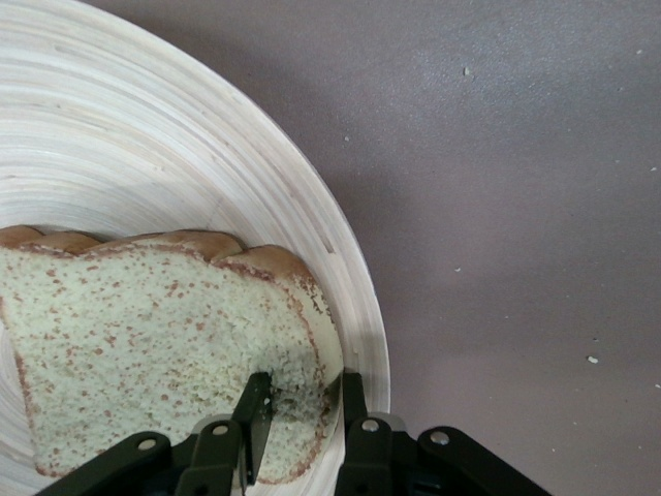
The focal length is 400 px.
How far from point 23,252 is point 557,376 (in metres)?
0.253

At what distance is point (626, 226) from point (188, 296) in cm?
19.7

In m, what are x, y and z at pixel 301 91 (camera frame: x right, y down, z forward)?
(-0.014, -0.069, 0.174)

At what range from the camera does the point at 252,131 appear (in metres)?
0.136

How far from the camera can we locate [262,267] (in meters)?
0.146

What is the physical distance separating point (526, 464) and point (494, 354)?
7.1 cm

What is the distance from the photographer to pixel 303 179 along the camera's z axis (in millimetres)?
139

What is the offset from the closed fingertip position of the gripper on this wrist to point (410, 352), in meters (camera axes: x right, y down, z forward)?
(0.050, -0.007, 0.039)

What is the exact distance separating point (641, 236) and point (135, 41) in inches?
8.88

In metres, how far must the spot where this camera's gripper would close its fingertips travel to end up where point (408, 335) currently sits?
0.063

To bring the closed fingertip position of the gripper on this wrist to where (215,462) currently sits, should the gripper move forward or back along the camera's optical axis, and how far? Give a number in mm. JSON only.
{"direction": "back", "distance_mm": 64}

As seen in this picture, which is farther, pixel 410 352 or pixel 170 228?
pixel 410 352

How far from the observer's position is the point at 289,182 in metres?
0.141

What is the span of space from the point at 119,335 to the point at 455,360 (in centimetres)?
15.7

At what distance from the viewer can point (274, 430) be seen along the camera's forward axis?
16.1 cm

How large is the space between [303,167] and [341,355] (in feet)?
0.244

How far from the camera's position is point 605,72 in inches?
6.65

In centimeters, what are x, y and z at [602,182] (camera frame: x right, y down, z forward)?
(12.3, -3.1, 18.0)

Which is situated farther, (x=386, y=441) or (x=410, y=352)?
(x=410, y=352)

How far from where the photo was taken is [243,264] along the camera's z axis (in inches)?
5.77

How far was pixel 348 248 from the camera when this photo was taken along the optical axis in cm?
14.4

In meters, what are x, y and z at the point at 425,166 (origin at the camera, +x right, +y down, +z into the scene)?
(0.041, -0.037, 0.180)

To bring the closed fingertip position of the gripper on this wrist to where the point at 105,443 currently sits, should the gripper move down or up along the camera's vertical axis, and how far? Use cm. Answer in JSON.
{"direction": "down", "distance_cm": 2.7}

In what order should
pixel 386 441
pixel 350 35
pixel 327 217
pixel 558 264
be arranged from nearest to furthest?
1. pixel 386 441
2. pixel 327 217
3. pixel 350 35
4. pixel 558 264

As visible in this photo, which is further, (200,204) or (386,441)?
(200,204)

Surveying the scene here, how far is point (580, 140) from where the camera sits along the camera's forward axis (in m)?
0.176

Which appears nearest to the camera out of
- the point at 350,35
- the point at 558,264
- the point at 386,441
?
the point at 386,441
